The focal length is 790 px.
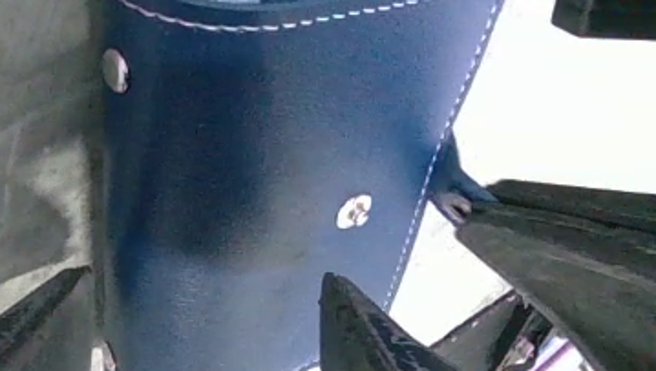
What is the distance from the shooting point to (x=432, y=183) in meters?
0.173

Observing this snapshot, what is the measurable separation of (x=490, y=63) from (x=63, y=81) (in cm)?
15.4

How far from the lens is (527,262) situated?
16.5cm

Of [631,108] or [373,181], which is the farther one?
[631,108]

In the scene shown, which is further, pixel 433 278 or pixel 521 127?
pixel 433 278

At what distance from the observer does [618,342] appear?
0.547ft

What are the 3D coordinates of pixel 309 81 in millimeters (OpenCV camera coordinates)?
(-3, -16, 126)

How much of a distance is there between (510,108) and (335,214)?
0.481 ft

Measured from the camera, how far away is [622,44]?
13.21 inches

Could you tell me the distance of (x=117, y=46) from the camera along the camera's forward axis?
0.115 meters

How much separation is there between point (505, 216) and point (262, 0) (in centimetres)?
7.4

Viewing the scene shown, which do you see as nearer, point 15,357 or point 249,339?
point 15,357

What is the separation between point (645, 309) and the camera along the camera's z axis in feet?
0.500

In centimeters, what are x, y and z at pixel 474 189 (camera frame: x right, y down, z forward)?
(3.0, 0.1, 17.1)

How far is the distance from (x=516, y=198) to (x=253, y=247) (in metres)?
0.057

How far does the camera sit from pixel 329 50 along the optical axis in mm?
124

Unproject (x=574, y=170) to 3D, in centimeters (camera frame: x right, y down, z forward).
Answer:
(11.7, -0.7, 39.4)

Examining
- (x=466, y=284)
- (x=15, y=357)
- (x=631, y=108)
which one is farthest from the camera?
(x=631, y=108)

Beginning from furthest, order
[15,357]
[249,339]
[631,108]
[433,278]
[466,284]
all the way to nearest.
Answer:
1. [631,108]
2. [466,284]
3. [433,278]
4. [249,339]
5. [15,357]

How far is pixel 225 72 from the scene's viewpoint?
11.6 centimetres

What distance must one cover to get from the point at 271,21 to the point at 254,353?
82 millimetres

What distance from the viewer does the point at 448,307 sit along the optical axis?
1.238 feet
